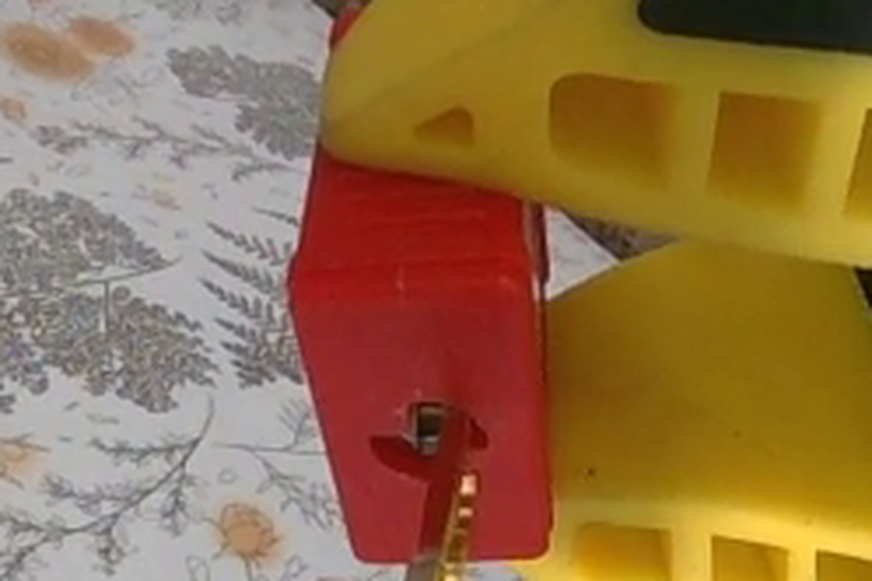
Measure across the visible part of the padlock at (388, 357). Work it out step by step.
True size ≈ 2.1 cm
Opposite edges: (302, 357), (544, 357)
Size in the image = 544 - 302 = 242 px
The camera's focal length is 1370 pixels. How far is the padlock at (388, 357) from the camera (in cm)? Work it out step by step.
Depth = focal length * true size / size in the image = 1370 * 2.1 / 242 = 11.9 cm
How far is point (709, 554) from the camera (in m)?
0.140
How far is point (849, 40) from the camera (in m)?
0.097
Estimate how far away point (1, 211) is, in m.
0.447
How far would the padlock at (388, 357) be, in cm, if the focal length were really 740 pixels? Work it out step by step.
Depth = focal length * true size / size in the image = 740 * 2.1 / 242 = 6.4 cm
